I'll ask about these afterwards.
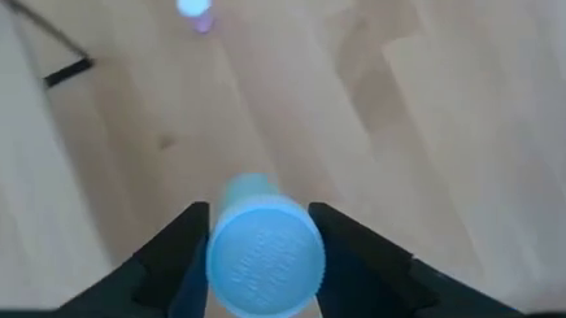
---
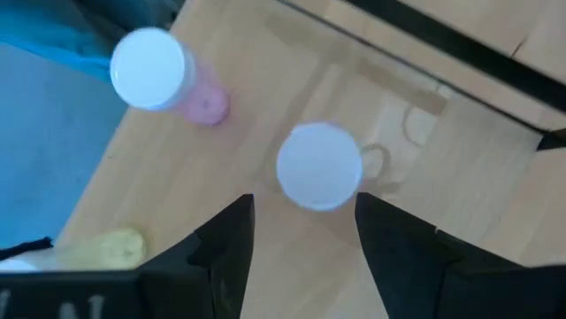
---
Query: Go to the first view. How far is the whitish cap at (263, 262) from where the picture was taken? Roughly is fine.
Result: 8 cm
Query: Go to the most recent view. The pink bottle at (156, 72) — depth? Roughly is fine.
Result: 9 cm
